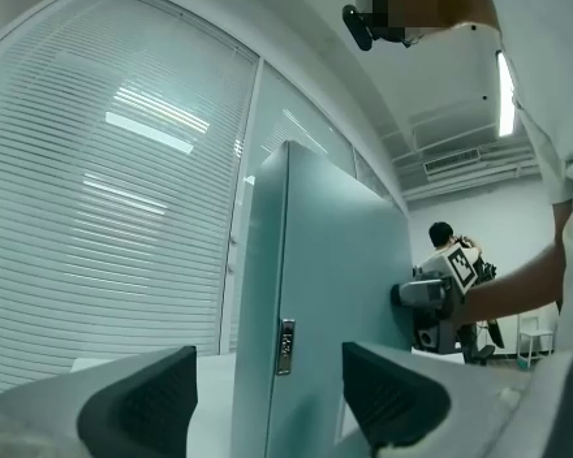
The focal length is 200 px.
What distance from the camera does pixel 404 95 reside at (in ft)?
6.260

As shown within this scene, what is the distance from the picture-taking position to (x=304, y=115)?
119.3cm

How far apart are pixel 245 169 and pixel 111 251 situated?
0.537 m

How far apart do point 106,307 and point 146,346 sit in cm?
14.5

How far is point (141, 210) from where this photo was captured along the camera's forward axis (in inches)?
17.74

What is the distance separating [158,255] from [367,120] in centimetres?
274.6

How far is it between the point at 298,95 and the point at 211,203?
1071mm

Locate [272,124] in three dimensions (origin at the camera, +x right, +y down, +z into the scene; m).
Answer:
(-0.061, -0.531, 0.940)

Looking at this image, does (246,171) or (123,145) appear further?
(246,171)

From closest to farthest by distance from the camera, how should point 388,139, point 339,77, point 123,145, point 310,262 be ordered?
point 310,262
point 123,145
point 339,77
point 388,139

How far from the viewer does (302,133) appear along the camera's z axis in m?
1.127

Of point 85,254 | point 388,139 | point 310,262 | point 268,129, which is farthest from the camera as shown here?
point 388,139

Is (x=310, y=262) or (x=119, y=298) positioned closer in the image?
(x=310, y=262)

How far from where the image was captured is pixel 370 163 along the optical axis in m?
1.939

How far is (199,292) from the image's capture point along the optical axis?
1.725 ft

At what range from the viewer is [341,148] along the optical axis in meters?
1.512

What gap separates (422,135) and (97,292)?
10.963ft

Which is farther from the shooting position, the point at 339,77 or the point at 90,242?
the point at 339,77

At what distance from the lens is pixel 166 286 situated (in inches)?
18.01

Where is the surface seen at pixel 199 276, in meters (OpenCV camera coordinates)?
(-0.256, 0.140, 0.536)

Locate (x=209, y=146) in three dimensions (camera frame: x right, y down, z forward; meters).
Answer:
(-0.273, -0.303, 0.653)

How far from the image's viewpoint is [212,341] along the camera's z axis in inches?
20.23

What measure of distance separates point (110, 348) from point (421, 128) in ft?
10.892
